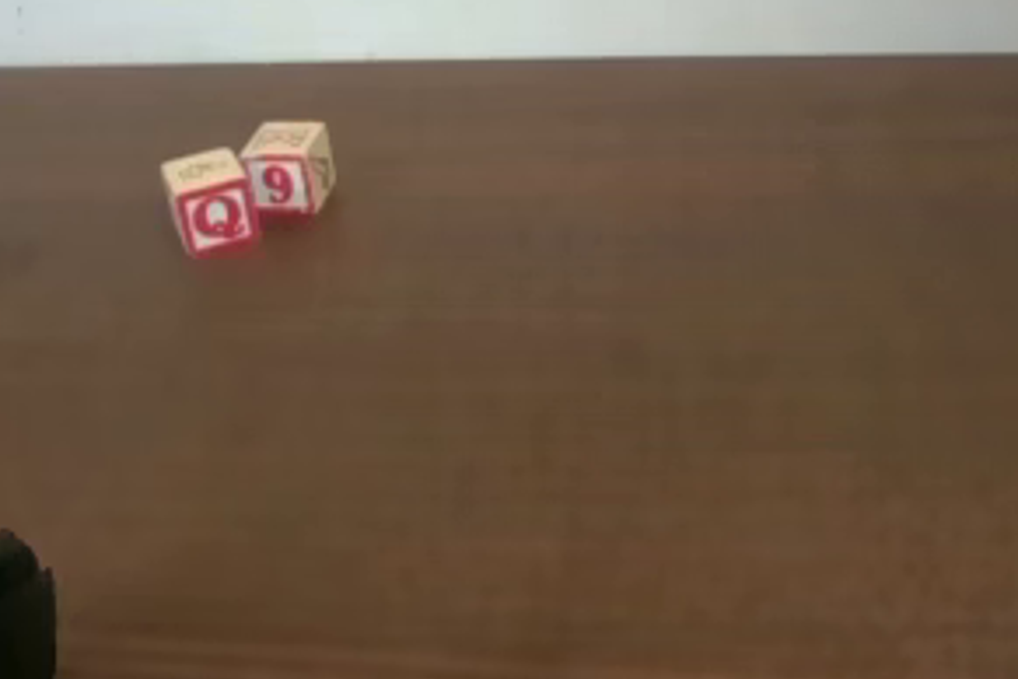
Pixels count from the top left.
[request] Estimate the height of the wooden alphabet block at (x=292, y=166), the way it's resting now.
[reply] Roughly 3.2 centimetres.
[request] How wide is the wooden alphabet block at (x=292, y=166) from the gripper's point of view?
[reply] Roughly 3.7 centimetres.
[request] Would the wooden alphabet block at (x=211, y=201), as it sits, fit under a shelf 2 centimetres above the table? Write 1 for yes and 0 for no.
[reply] 0
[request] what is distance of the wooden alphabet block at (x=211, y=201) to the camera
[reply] Roughly 45.5 centimetres.
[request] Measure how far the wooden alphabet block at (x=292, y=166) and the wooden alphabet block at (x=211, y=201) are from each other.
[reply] Roughly 3.7 centimetres.
